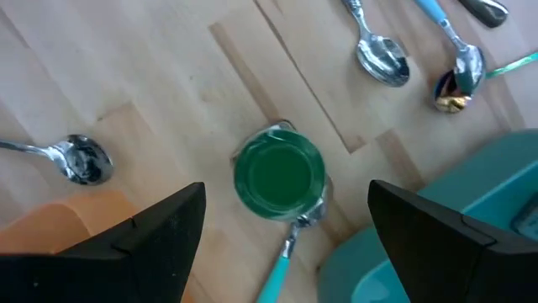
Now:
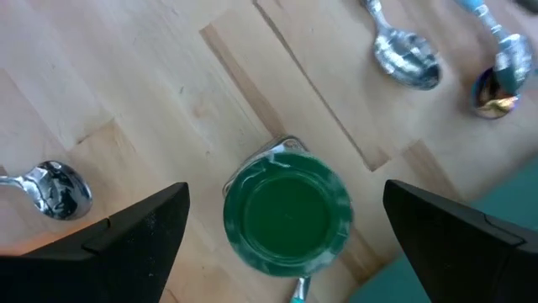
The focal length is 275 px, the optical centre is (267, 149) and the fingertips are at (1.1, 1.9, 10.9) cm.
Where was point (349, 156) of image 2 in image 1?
[331, 138]
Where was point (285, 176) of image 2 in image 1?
[281, 146]
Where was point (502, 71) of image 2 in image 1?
[461, 73]
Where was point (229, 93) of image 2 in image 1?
[233, 82]
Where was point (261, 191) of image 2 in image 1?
[263, 157]
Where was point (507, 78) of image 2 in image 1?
[464, 80]
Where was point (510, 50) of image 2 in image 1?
[467, 57]
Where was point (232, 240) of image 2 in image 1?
[241, 193]
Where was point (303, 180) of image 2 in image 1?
[294, 149]
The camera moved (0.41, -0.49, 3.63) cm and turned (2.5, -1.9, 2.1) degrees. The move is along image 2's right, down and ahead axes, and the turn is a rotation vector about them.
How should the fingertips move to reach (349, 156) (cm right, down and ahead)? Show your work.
Same point in image 1: (331, 138)
Lens distortion: small
Without the rotation = (331, 138) rotated by (-2.5, 1.9, -2.1) degrees = (340, 147)
Shift in x = 340 − 349 = -9 px, too small to triangulate
Estimated depth ≈ 19.9 cm
Right of the camera = (x − centre x) × depth / focal length = (349 − 267) × 19.9 / 275 = 5.9 cm
Down from the camera = (y − centre y) × depth / focal length = (156 − 149) × 19.9 / 275 = 0.5 cm
From the fingertips = (right, down, depth) − fingertips = (5.9, 0.5, 19.9) − (1.1, 1.9, 10.9) = (4.8, -1.4, 9.0) cm
Is that point where the fingertips would close? no
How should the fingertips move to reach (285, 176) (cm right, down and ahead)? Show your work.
Same point in image 1: (281, 146)
Lens distortion: small
Without the rotation = (281, 146) rotated by (-2.5, 1.9, -2.1) degrees = (290, 157)
Shift in y = 157 − 176 = -19 px
Pixels from centre = 157 − 149 = 8 px
Depth = (focal length × move down − pixels from centre × move ahead) / shift = (275 × (-0.49) − 8 × 3.63) / (-19) = (-134.75 − 29.04) / (-19) = -163.79 / (-19) = 8.6 cm
Right of the camera = (x − centre x) × depth / focal length = (285 − 267) × 8.6 / 275 = 0.6 cm
Down from the camera = (y − centre y) × depth / focal length = (176 − 149) × 8.6 / 275 = 0.8 cm
From the fingertips = (right, down, depth) − fingertips = (0.6, 0.8, 8.6) − (1.1, 1.9, 10.9) = (-0.5, -1.1, -2.3) cm
Is that point where the fingertips would close? maybe
